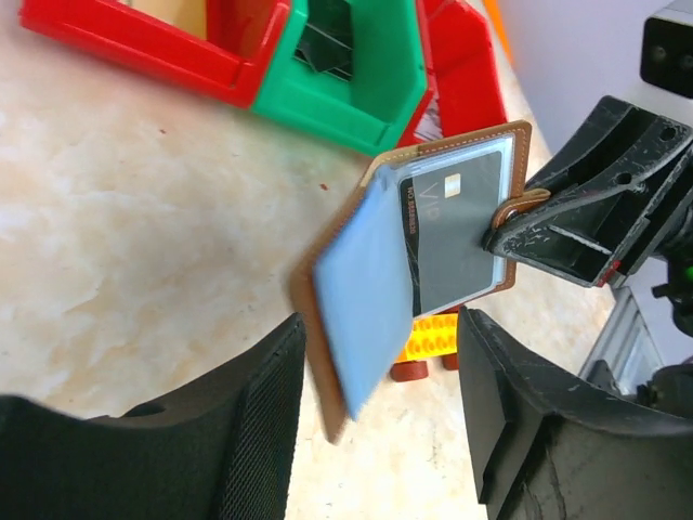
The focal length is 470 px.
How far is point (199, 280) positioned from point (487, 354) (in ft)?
0.713

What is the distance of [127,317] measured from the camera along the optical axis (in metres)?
0.257

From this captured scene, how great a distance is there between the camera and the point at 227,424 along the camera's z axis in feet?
0.232

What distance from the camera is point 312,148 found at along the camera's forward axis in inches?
14.73

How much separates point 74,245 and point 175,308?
0.195 feet

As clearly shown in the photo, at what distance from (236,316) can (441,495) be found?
216mm

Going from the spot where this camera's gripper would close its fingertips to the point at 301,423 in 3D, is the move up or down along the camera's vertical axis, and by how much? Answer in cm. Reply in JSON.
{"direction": "down", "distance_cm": 8.5}

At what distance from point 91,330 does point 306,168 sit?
0.616 feet

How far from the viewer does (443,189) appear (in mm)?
203

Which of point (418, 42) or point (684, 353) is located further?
point (684, 353)

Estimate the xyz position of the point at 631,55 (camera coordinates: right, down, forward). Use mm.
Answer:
(401, -288, 620)

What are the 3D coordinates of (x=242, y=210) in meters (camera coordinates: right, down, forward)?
(-0.069, -0.033, 0.318)

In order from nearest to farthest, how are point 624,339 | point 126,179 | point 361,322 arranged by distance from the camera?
point 361,322
point 126,179
point 624,339

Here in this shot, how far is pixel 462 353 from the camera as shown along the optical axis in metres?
0.133

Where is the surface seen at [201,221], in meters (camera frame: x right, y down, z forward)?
(-0.089, -0.024, 0.298)

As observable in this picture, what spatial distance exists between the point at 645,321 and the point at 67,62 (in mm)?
842

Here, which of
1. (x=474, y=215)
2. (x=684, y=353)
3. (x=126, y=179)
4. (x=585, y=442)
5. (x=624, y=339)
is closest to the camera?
(x=585, y=442)

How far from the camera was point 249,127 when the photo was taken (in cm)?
34.1

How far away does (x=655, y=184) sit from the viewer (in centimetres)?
23.5

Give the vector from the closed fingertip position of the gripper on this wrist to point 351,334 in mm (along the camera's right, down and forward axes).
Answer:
(-12, 7, 17)

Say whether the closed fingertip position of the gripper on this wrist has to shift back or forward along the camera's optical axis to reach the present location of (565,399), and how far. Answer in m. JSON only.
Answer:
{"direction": "back", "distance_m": 0.067}

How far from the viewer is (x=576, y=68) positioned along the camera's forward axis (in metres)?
0.673

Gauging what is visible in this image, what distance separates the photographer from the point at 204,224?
0.979 ft

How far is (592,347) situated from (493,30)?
1.566 ft

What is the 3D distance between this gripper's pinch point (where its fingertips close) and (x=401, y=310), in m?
0.066

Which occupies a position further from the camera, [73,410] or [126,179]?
[126,179]

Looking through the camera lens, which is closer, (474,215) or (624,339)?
(474,215)
